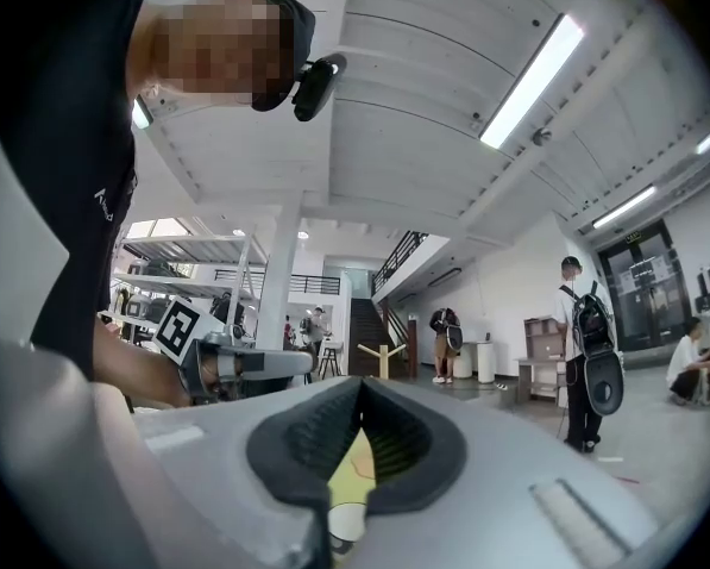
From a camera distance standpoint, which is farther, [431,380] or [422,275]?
[422,275]

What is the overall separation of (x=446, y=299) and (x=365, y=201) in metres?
3.87

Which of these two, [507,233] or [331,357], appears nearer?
[507,233]

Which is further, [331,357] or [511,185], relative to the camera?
[331,357]

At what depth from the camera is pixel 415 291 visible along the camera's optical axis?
6034mm

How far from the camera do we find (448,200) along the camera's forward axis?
235.6 centimetres

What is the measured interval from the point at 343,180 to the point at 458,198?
169.4cm

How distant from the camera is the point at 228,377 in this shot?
7.86 inches

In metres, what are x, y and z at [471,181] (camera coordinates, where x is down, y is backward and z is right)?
(-1.399, -1.960, 1.551)

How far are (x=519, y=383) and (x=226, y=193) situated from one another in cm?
555.2

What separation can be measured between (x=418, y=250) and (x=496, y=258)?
5.851 ft

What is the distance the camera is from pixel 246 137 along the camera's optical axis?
1.55 m

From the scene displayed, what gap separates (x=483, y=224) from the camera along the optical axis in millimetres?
2679

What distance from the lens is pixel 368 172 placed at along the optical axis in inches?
81.09

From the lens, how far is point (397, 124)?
1442 millimetres

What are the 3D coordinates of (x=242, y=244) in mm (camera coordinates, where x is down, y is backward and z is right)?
(-400, -1630, -1133)

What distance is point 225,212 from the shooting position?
240.0cm

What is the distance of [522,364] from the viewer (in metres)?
2.05

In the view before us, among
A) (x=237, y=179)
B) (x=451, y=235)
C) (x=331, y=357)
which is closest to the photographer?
(x=237, y=179)

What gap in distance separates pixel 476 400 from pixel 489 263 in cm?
292.8

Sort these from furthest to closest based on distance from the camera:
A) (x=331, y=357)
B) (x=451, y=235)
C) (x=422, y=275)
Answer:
(x=422, y=275) → (x=331, y=357) → (x=451, y=235)

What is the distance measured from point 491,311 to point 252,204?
485.7 cm

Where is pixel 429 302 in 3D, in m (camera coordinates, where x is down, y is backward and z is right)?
(0.622, -5.751, 2.527)
